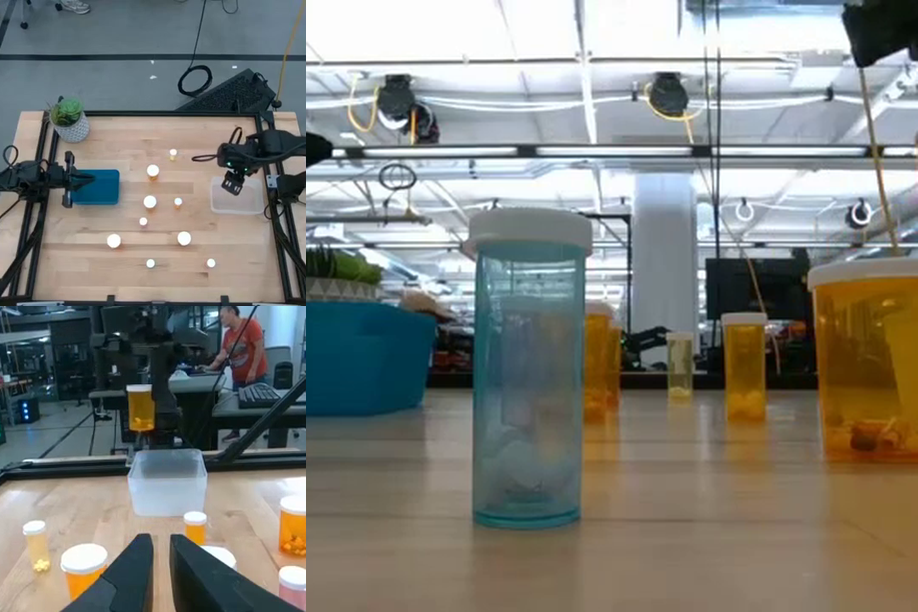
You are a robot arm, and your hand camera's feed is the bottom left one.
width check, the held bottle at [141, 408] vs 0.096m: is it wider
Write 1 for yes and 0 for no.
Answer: 0
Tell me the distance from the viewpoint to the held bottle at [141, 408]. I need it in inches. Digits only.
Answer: 21.1
